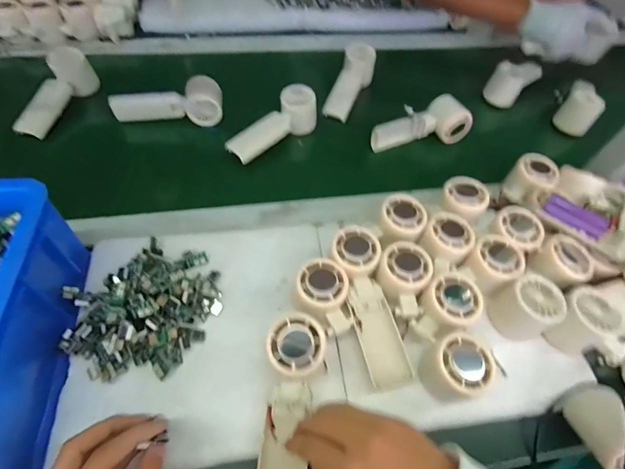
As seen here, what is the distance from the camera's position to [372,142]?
1.819ft

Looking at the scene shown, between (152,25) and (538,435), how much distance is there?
902 mm

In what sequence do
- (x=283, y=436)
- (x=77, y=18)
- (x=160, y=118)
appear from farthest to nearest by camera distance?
(x=77, y=18) > (x=160, y=118) > (x=283, y=436)

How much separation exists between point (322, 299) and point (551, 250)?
0.899 ft

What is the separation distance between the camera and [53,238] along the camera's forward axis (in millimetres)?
341

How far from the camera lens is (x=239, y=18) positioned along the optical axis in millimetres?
714

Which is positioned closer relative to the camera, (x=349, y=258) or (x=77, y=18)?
(x=349, y=258)

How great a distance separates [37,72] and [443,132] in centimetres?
79.0

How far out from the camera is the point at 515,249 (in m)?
0.393

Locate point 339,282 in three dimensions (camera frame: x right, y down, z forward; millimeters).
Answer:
(27, 49, 354)

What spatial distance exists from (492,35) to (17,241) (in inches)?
35.40

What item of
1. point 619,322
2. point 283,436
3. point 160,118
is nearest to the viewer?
point 283,436

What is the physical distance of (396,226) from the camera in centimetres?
39.8

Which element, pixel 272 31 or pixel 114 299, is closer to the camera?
pixel 114 299

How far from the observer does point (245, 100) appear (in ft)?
2.661

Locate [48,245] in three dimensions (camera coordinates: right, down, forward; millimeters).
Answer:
(-252, 11, 329)

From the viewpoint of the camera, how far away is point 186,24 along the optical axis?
0.678m

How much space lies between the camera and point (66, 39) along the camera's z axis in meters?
0.655

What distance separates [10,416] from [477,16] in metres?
0.988

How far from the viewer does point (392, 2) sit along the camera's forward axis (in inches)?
29.46

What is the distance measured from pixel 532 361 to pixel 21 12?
0.977m

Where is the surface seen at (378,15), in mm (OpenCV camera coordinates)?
(143, -476, 750)

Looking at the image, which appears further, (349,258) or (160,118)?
(160,118)
